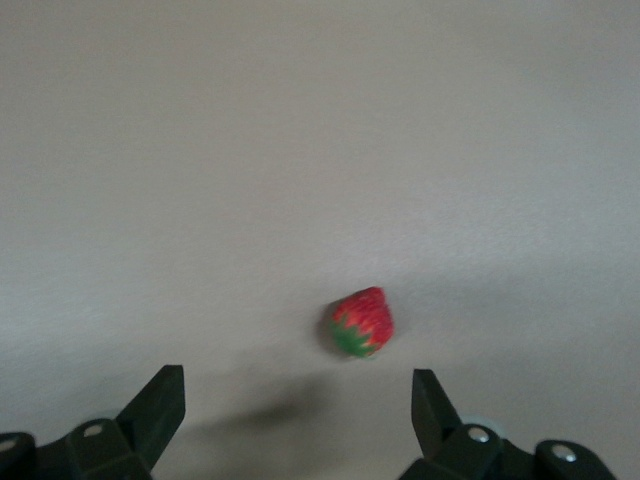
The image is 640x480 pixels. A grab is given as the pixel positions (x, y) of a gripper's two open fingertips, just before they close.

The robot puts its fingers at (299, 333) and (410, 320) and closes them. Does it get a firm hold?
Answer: Yes

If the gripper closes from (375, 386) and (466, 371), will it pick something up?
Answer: No

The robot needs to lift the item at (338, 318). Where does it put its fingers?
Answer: [[352, 376], [357, 267]]

